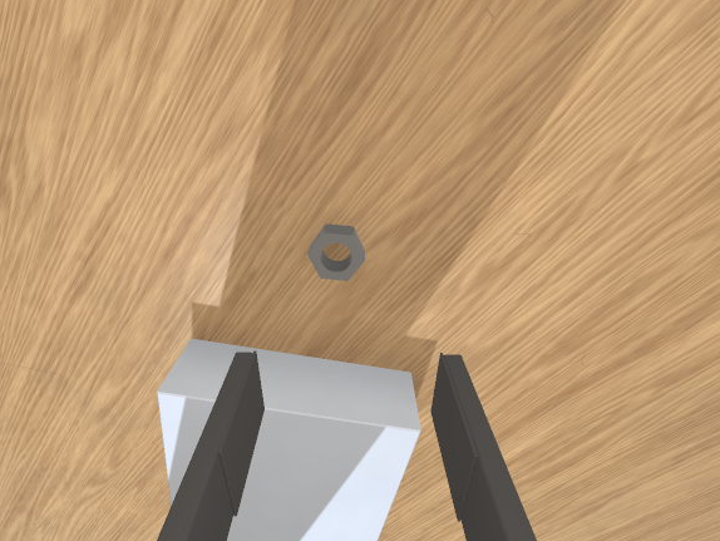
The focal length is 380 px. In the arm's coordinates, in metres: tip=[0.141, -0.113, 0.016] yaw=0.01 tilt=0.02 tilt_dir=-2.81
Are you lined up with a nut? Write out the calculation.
Nut: at (331, 265)
Where the gripper would land: (352, 256)
Offset right in the image ≈ -0.011 m
Offset up in the image ≈ -0.009 m
Image right, in the arm's axes = (cos(yaw), sin(yaw)) = (cos(0.01), sin(0.01)) = (1.000, 0.010)
Image up, in the arm's axes = (-sin(yaw), cos(yaw)) = (-0.010, 1.000)
Move = offset right · image right + offset up · image up = -0.011 · (1.000, 0.010) + (-0.009) · (-0.010, 1.000) = (-0.011, -0.009) m
Goal = tip + move = (0.141, -0.113) + (-0.011, -0.009) = (0.130, -0.122) m
Length of the move = √((-0.011)² + (-0.009)²) = 0.014 m
Lined up (within 0.02 m)? 0.014 < 0.02, so yes
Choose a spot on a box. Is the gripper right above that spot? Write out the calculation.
Box: at (302, 451)
Where the gripper would land: (352, 256)
Offset right in the image ≈ -0.026 m
Offset up in the image ≈ -0.108 m
Image right, in the arm's axes = (cos(yaw), sin(yaw)) = (cos(0.01), sin(0.01)) = (1.000, 0.010)
Image up, in the arm's axes = (-sin(yaw), cos(yaw)) = (-0.010, 1.000)
Move = offset right · image right + offset up · image up = -0.026 · (1.000, 0.010) + (-0.108) · (-0.010, 1.000) = (-0.025, -0.108) m
Goal = tip + move = (0.141, -0.113) + (-0.025, -0.108) = (0.116, -0.221) m
Length of the move = √((-0.025)² + (-0.108)²) = 0.111 m
Lined up (within 0.02 m)? 0.111 ≥ 0.02, so no
